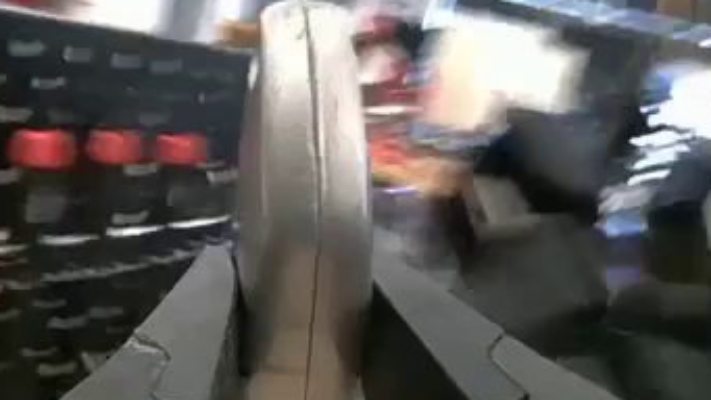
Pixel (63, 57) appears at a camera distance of 0.233 m.
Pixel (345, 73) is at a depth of 0.091 m.
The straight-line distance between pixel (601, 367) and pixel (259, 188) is 0.140 m.
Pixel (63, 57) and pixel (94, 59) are 0.014 m apart.
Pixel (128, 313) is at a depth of 0.271 m.
